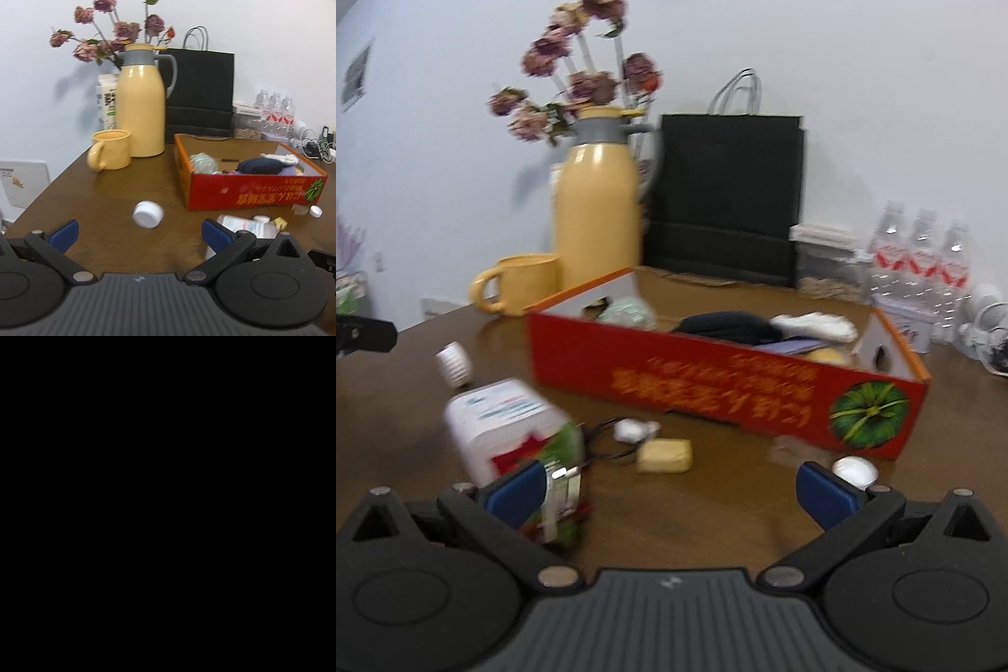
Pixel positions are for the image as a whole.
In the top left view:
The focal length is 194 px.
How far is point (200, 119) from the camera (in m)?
0.604
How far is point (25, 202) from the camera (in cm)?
104.9
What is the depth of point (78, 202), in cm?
34.1
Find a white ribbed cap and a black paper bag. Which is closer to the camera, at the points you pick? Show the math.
White ribbed cap: at (148, 214), depth: about 26.0 cm
Black paper bag: at (198, 93), depth: about 57.3 cm
Depths: 26.0 < 57.3
Closer: white ribbed cap
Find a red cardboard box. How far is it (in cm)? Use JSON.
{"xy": [255, 192], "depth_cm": 28.8}
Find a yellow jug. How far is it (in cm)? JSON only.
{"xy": [140, 111], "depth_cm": 47.7}
